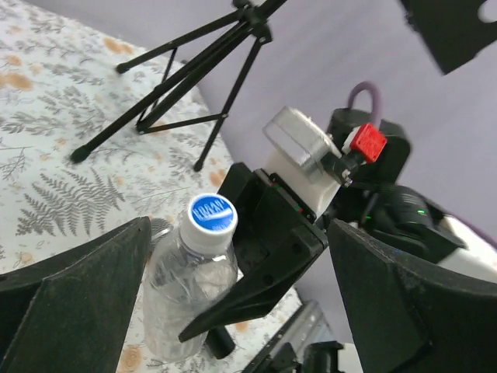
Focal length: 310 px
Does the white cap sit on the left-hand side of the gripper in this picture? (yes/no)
yes
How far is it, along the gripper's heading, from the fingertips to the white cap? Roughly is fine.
approximately 10 millimeters
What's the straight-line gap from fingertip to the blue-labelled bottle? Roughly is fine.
approximately 56 millimeters
